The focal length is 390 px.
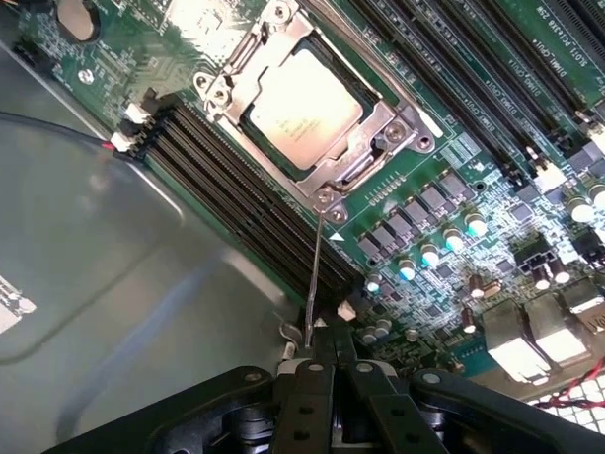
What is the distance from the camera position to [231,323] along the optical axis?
207 millimetres

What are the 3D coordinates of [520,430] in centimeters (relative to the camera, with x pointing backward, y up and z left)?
(-7.9, -4.2, -4.5)

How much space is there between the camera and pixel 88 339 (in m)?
0.151

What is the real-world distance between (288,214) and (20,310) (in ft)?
0.406

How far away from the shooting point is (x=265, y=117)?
0.182m

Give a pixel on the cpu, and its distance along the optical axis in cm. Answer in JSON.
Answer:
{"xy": [305, 111], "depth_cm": 17.5}

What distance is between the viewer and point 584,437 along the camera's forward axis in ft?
0.245

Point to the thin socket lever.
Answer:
(311, 295)

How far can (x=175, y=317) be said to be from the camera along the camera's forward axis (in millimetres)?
185

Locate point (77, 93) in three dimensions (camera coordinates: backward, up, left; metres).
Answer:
(-0.216, 0.075, 0.126)

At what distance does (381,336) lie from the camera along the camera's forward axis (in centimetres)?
22.3

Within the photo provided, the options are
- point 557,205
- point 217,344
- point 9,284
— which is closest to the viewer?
point 9,284

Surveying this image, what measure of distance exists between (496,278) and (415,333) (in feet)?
0.185

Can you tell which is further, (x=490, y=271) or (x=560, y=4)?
(x=490, y=271)

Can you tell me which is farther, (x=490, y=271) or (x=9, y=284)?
(x=490, y=271)

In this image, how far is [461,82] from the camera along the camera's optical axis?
0.156 m

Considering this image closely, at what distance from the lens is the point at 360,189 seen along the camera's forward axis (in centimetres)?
19.3

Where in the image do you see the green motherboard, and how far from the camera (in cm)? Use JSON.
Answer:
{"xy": [450, 187], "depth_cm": 17.3}

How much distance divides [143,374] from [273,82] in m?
0.137

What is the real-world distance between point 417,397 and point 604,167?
0.427 feet
